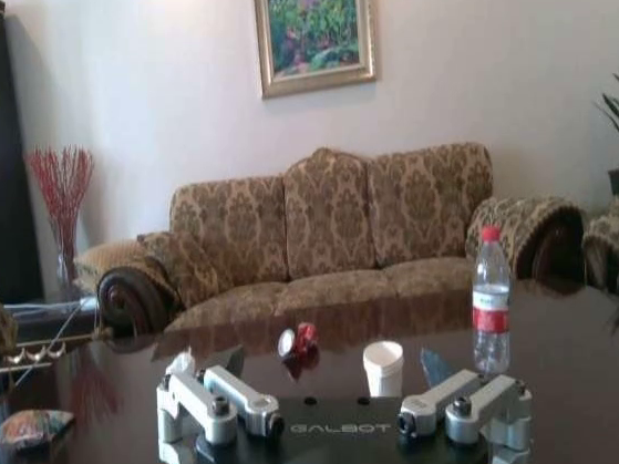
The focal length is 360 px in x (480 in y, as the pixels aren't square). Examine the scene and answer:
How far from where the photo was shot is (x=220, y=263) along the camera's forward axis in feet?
7.240

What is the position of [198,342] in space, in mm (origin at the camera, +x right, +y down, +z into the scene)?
(-338, 253, 1089)

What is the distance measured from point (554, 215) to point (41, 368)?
8.084 feet

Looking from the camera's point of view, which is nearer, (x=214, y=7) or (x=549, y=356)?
(x=549, y=356)

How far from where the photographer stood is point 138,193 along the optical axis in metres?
2.586

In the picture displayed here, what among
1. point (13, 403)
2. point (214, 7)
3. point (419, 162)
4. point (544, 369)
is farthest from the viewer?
point (214, 7)

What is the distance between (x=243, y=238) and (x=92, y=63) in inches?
59.21

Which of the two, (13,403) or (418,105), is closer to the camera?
(13,403)

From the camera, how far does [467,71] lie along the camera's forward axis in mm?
2434

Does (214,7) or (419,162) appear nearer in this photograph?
(419,162)

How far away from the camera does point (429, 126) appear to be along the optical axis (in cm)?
246.7

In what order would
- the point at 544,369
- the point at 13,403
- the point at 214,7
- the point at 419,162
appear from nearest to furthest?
the point at 544,369
the point at 13,403
the point at 419,162
the point at 214,7

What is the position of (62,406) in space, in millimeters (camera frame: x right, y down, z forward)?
(-552, 293, 792)

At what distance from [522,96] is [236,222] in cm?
200.7

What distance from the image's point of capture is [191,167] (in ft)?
8.396

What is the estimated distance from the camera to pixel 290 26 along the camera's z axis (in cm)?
246.4

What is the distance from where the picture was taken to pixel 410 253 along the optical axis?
2.121 meters

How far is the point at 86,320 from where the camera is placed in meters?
1.787

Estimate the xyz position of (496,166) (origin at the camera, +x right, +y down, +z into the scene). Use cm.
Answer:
(128.0, -33.6, 245.1)

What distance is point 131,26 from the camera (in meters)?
2.528

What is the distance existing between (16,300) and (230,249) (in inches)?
61.18

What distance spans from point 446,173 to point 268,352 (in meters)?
1.614

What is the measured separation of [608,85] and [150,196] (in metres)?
3.201
